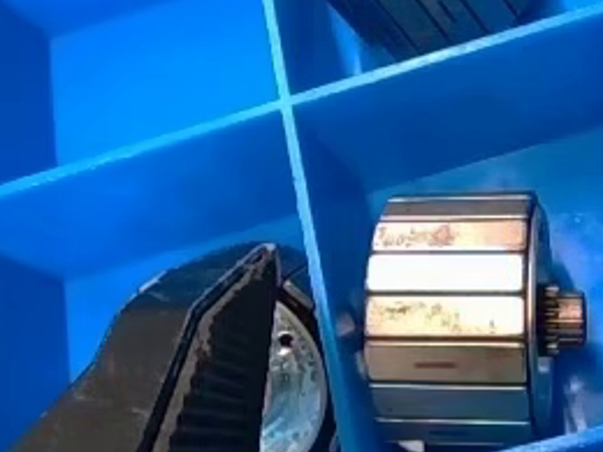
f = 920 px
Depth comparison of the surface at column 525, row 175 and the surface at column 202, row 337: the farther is the surface at column 525, row 175.
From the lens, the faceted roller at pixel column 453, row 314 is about 11 centimetres away.
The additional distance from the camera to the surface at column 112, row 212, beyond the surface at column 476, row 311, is 3 centimetres.
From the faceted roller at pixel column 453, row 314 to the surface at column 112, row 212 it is 6 centimetres.
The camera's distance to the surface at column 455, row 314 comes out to 11 centimetres.
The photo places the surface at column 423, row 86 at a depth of 12 centimetres.
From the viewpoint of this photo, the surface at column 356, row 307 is 12 centimetres away.
